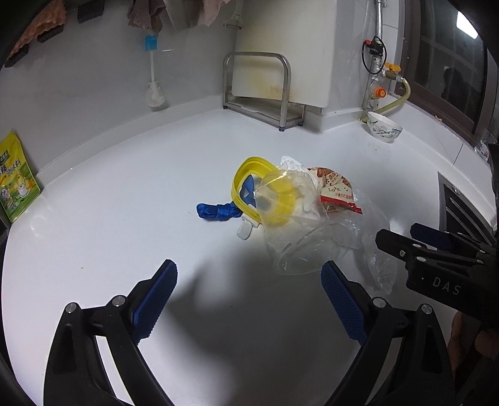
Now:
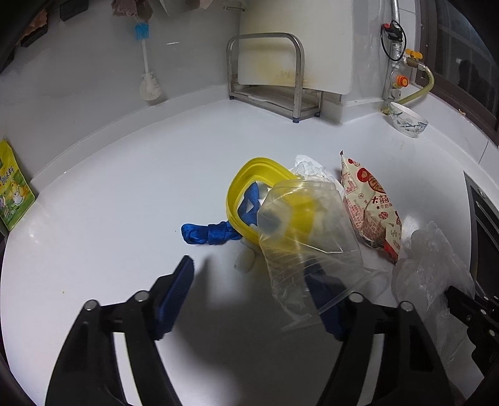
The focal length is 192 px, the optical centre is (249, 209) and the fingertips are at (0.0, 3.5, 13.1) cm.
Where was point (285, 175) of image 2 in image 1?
[274, 169]
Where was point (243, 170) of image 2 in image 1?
[242, 165]
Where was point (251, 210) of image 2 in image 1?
[248, 195]
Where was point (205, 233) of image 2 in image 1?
[215, 210]
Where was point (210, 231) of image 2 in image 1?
[218, 209]
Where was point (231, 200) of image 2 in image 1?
[235, 187]
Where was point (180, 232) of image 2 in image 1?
[195, 210]
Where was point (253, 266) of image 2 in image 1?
[250, 235]
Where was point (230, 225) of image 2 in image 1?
[234, 205]
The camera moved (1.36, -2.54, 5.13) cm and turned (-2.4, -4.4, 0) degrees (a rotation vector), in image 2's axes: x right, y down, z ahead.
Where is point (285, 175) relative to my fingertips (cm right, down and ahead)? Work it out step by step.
Same point in image 1: (274, 169)
Lens distortion: small
With the camera's turn undone = (274, 169) rotated by (2.4, 4.4, 0) degrees = (290, 160)
Parallax in y = 160 - 175 = -15 px
Pixels from centre = 160 - 209 = -49 px
Depth = (focal length × move down - pixels from centre × move ahead) / parallax = (192 × (-2.54) - (-49) × 5.13) / (-15) = (-487.68 - (-251.37)) / (-15) = -236.31 / (-15) = 15.8 cm
Right of the camera = (x - centre x) × depth / focal length = (285 - 249) × 15.8 / 192 = 3.0 cm
Down from the camera = (y - centre y) × depth / focal length = (175 - 209) × 15.8 / 192 = -2.8 cm
From the fingertips = (right, down, depth) - fingertips = (3.0, -2.8, 15.8) - (0.0, 3.5, 13.1) = (3.0, -6.3, 2.7) cm
Between the fingers? no
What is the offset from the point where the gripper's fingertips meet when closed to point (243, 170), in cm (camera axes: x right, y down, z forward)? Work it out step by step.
Same point in image 1: (242, 165)
Lens distortion: small
With the camera's turn undone = (242, 165) rotated by (2.4, 4.4, 0) degrees = (257, 156)
Parallax in x = 257 - 243 = 14 px
Pixels from centre = 257 - 249 = 8 px
Depth = (focal length × move right - pixels from centre × move ahead) / parallax = (192 × 1.36 - 8 × 5.13) / 14 = (261.12 - 41.04) / 14 = 220.08 / 14 = 15.7 cm
Right of the camera ≈ -0.6 cm
Down from the camera ≈ -3.3 cm
From the fingertips = (right, down, depth) - fingertips = (-0.6, -3.3, 15.7) - (0.0, 3.5, 13.1) = (-0.6, -6.8, 2.6) cm
Between the fingers? no
